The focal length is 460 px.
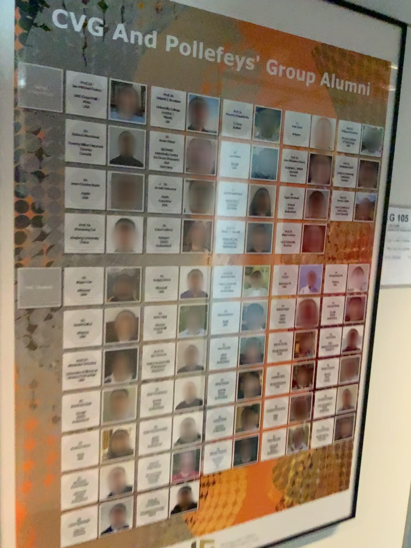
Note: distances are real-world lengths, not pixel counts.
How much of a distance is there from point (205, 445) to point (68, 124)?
715 millimetres

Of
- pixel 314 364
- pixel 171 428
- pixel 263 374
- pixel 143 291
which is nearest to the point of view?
pixel 143 291

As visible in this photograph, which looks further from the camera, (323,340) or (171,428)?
(323,340)

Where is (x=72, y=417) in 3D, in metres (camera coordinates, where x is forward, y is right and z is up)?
(0.86, -0.25, -0.28)

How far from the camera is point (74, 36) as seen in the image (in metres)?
0.77

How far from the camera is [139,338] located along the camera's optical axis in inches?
35.5

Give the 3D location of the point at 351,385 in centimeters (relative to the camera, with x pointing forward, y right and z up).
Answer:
(119, 38, -31)

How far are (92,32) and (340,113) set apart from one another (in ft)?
1.90

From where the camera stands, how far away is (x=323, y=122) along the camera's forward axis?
1.04m

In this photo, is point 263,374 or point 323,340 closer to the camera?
point 263,374

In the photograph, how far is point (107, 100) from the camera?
2.66ft

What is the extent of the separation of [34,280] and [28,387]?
7.6 inches

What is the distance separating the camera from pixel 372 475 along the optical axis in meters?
1.32

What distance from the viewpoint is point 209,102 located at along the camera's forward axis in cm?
90

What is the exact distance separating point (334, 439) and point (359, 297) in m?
0.37

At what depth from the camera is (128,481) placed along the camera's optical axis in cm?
94

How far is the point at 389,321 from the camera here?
48.1 inches

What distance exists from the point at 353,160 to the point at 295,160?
0.17 meters

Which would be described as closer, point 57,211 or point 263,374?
point 57,211

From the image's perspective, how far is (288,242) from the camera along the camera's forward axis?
1.04 meters

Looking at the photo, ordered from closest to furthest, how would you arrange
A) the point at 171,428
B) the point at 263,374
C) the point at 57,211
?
the point at 57,211 < the point at 171,428 < the point at 263,374

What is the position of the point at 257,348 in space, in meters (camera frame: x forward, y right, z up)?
(1.04, 0.12, -0.18)

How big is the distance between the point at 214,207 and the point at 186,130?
0.16 meters
